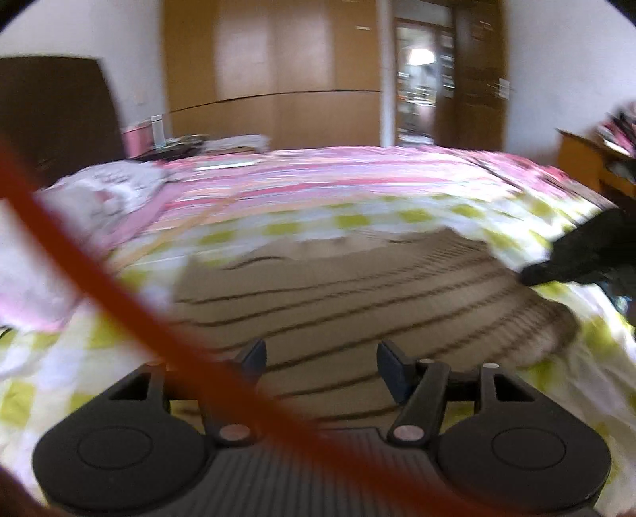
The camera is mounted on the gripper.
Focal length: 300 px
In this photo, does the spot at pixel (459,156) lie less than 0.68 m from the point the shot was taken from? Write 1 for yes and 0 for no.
0
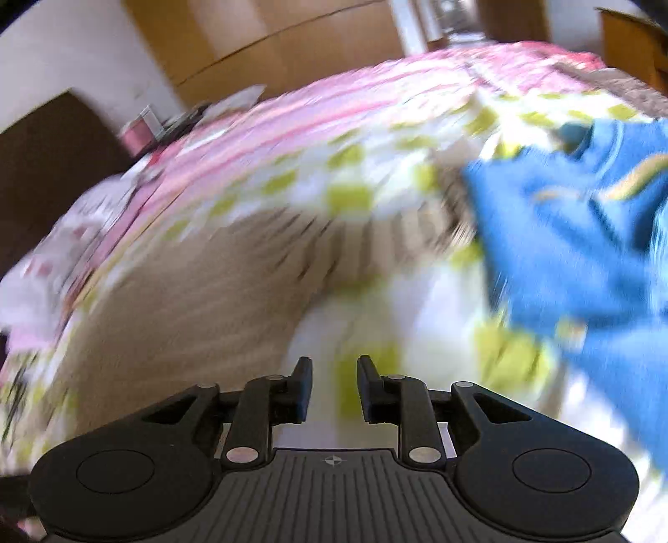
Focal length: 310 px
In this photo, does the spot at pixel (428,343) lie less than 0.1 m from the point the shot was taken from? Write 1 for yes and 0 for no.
0
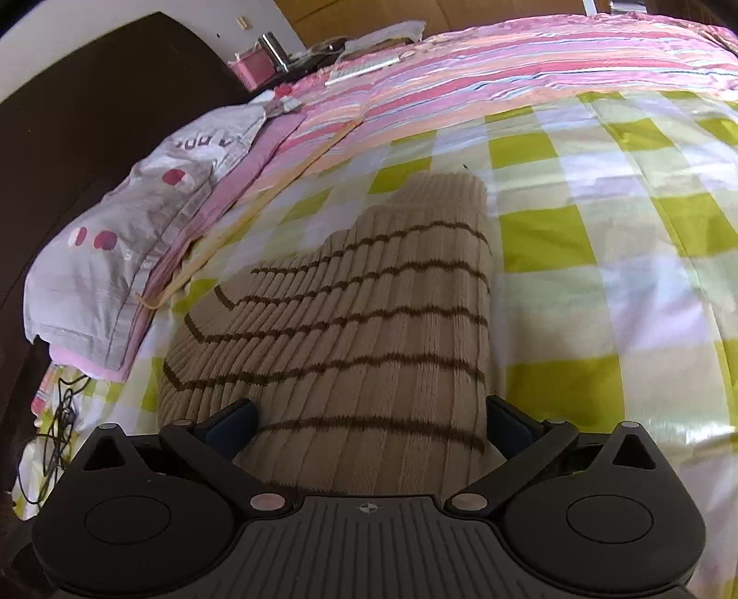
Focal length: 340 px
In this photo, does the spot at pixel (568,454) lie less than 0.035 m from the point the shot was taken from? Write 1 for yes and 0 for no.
0
